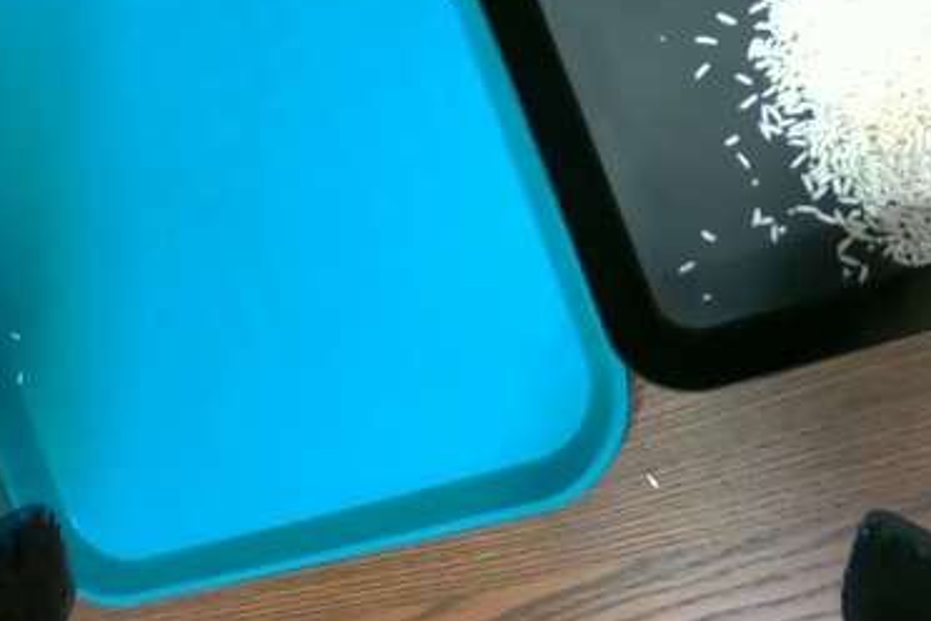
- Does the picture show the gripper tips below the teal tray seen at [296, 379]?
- Yes.
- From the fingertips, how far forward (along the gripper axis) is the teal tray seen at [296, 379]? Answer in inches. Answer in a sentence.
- Along where the gripper points, the separation between its tips and the teal tray seen at [296, 379] is 8.4 in.
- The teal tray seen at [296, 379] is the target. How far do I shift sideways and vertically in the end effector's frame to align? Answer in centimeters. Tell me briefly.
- You'd move 6.7 cm to the left and 11.7 cm down.
